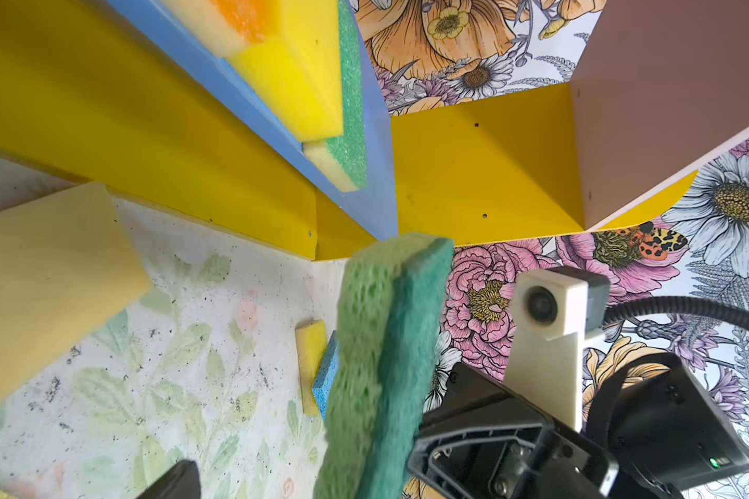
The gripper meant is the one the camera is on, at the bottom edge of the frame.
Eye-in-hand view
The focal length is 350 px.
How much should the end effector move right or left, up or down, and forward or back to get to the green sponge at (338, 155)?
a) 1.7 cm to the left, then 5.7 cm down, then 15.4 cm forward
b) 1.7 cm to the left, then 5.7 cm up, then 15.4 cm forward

b

